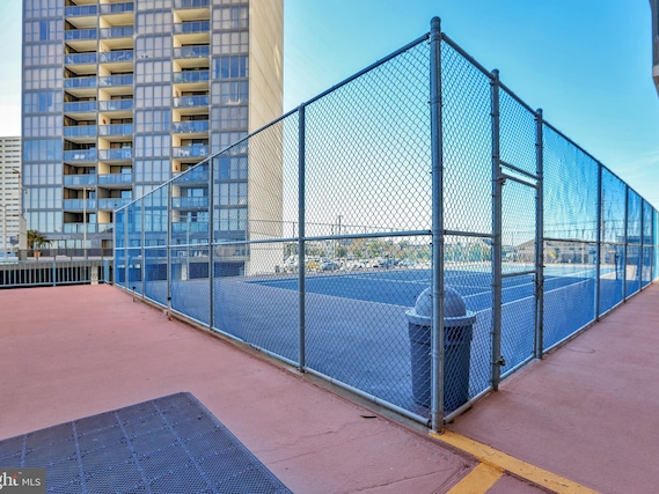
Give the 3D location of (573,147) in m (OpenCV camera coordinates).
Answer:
(4.26, -1.73, 6.46)

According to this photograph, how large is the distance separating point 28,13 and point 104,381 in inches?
2000

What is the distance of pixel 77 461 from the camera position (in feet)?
9.06

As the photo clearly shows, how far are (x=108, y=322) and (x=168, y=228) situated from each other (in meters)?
2.44

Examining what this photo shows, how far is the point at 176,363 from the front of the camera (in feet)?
17.0

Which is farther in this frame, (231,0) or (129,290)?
(231,0)

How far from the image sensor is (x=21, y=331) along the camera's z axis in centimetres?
738

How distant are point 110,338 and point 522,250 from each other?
6.98 metres

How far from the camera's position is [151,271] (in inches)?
449

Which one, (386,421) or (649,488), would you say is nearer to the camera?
(649,488)

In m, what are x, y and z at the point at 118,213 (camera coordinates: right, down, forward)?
(-8.24, -1.31, 14.87)

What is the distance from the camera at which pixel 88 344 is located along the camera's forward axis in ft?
21.0

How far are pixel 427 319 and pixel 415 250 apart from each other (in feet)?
3.06

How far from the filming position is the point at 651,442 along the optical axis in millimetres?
2914

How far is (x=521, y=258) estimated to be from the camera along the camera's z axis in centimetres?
514

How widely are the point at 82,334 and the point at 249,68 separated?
113ft

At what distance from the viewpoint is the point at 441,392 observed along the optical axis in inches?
122

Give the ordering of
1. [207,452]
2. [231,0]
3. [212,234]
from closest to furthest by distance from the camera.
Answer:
[207,452] → [212,234] → [231,0]

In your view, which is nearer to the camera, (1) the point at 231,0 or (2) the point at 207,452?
(2) the point at 207,452

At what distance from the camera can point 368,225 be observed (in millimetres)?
3952

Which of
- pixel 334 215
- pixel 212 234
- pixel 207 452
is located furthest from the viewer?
pixel 212 234

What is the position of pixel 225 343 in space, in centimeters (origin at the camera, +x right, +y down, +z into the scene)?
(-172, 159, 625)

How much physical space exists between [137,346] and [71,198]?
4170 centimetres
